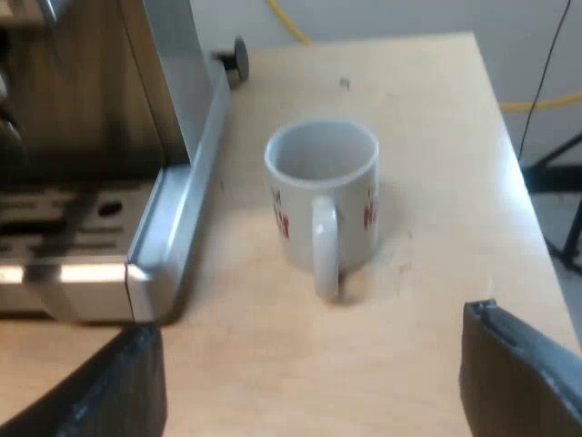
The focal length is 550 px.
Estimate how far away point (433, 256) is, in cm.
43.4
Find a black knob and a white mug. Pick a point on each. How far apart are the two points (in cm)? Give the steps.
Black knob: at (235, 59), depth ~ 63.5 cm
White mug: at (322, 159), depth ~ 44.2 cm
Gap across the image ~ 16.5 cm
Depth gap = 63.5 - 44.2 = 19.3 cm
Straight-line distance = sqrt(gap across the image**2 + depth gap**2) = sqrt(16.5**2 + 19.3**2) = 25.4 cm
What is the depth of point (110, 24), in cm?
38.4
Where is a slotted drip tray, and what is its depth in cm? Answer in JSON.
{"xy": [84, 222], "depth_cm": 41.5}
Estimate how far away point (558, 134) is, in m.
1.26
